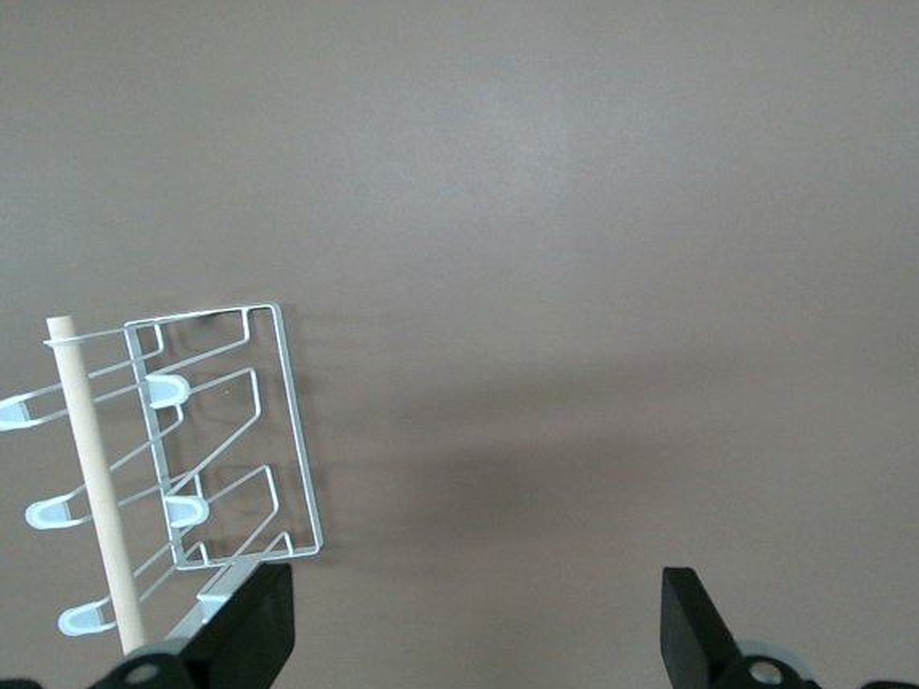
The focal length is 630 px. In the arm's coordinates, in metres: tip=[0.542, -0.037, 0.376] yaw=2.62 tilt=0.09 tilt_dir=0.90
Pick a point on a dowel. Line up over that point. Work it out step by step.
Dowel: at (61, 325)
Spot straight below the gripper: (513, 335)
Offset right in the picture ≈ -0.262 m
Offset up in the picture ≈ 0.041 m
Picture right, in the arm's axes = (cos(yaw), sin(yaw)) = (cos(2.62), sin(2.62)) = (-0.867, 0.498)
Picture up, in the arm's axes = (-sin(yaw), cos(yaw)) = (-0.498, -0.867)
Move = offset right · picture right + offset up · picture up = -0.262 · (-0.867, 0.498) + 0.041 · (-0.498, -0.867) = (0.207, -0.166) m
Goal = tip + move = (0.542, -0.037) + (0.207, -0.166) = (0.749, -0.203) m
Distance to move = √(0.207² + (-0.166)²) = 0.265 m
Already lined up (within 0.02 m)? 0.265 ≥ 0.02, so no
